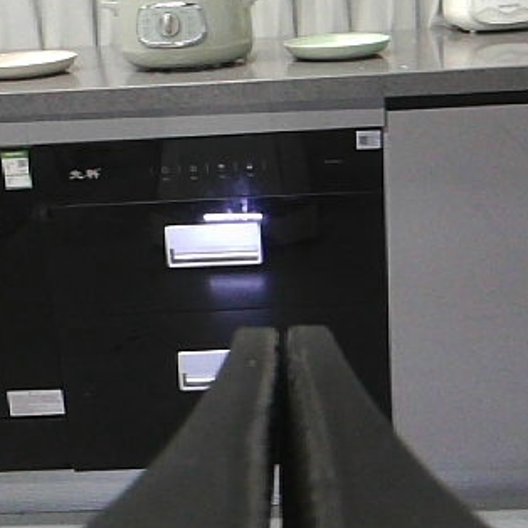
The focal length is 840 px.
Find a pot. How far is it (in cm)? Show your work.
Position in the image: (192, 29)
Edge pixels: (120, 32), (249, 24)
Size in pixels = √((249 − 120)² + (32 − 24)²) = 129 px
Physical size ≈ 22.6 cm
Depth = focal length × physical size / size in pixels = 840 × 22.6 / 129 = 147.2 cm
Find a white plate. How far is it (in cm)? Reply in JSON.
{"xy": [36, 63], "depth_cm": 149.4}
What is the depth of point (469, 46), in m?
1.573
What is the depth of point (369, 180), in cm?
138.6
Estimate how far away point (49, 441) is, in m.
1.558
